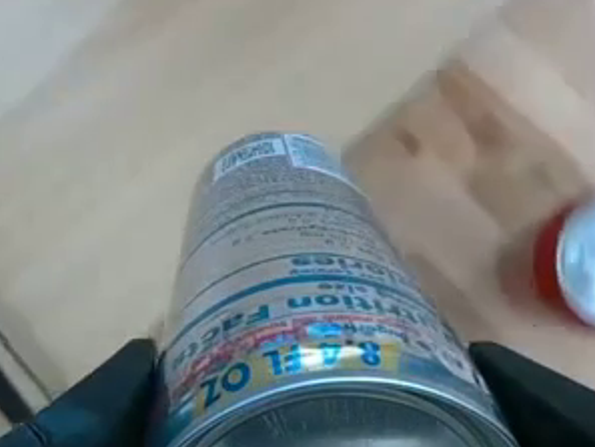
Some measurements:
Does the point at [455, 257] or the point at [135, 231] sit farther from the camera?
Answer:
the point at [455, 257]
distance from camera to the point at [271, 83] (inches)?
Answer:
11.2 inches
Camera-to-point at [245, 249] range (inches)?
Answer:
4.2 inches
